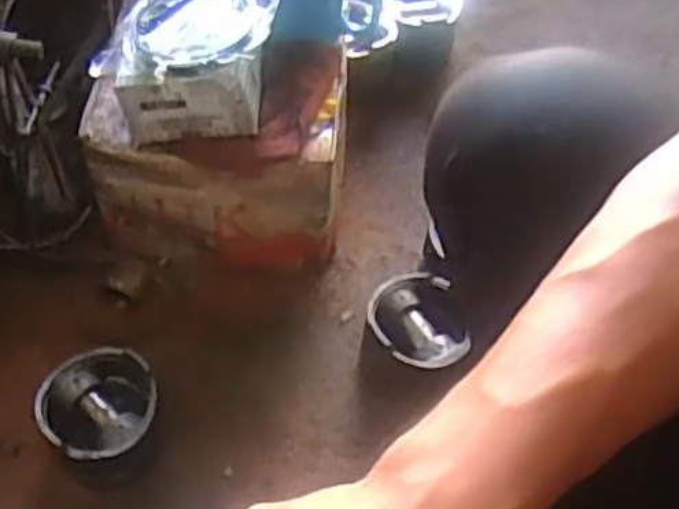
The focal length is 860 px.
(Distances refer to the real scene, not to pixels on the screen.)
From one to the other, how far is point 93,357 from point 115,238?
0.156 metres

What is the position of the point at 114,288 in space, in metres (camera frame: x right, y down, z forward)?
(-0.213, 0.032, 0.805)

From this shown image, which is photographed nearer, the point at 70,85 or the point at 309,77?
the point at 309,77

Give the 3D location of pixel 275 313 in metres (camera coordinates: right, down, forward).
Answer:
(-0.063, 0.058, 0.837)

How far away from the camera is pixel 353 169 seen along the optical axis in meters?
0.938

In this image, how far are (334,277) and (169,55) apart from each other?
282mm

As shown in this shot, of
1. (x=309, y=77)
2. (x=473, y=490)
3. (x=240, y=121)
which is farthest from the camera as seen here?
(x=309, y=77)

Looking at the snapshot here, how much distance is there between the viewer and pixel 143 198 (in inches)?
30.17

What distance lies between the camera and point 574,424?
0.316 metres

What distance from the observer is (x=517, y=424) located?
31.0cm

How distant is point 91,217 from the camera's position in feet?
2.762

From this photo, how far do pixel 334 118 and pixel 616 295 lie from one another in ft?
1.516

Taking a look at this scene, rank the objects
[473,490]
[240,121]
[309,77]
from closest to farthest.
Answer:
[473,490], [240,121], [309,77]

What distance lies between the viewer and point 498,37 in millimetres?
1099

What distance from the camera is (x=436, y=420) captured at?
330 mm

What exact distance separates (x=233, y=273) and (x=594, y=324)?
551 millimetres

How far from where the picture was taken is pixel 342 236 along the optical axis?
880 millimetres

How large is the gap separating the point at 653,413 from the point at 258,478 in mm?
477

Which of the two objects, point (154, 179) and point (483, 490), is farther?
point (154, 179)

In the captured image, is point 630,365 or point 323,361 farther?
point 323,361

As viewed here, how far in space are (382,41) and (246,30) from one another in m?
0.285

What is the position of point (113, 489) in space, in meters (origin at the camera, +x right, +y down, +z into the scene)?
(-0.190, 0.197, 0.712)

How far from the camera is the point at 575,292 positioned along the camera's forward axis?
0.332 m
